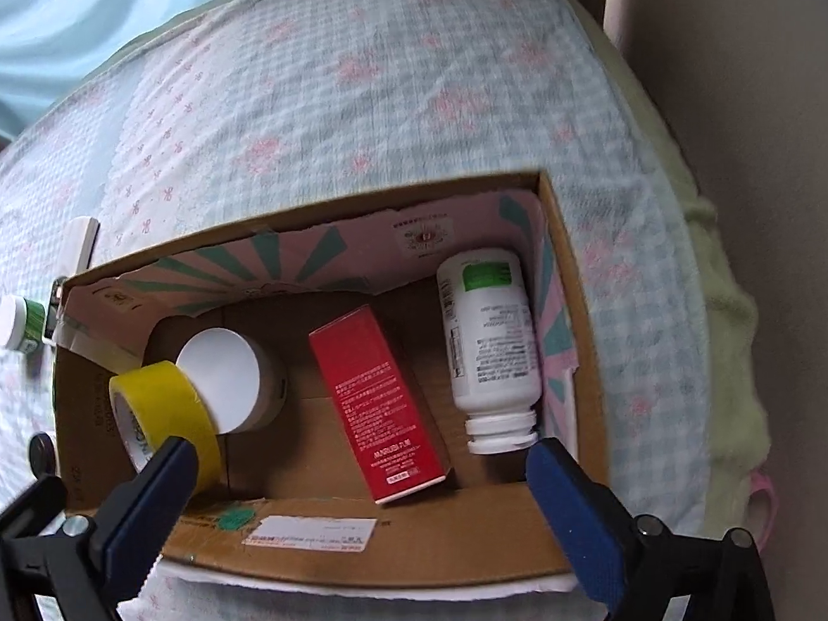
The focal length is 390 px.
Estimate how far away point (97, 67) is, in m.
0.515
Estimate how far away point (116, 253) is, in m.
0.349
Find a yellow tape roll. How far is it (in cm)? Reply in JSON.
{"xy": [169, 412], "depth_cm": 20.9}
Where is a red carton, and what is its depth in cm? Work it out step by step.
Pixel: (378, 399)
Opposite edges: (343, 316), (416, 492)
Apparent size = √((416 − 343)² + (492 − 316)²) = 191 px
Physical size ≈ 10.4 cm
Distance = focal length × physical size / apparent size = 390 × 10.4 / 191 = 21.2 cm
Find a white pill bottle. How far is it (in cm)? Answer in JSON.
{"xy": [493, 337], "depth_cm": 18.6}
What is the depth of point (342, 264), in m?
0.215
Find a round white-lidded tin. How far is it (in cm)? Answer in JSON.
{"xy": [227, 381], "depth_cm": 23.0}
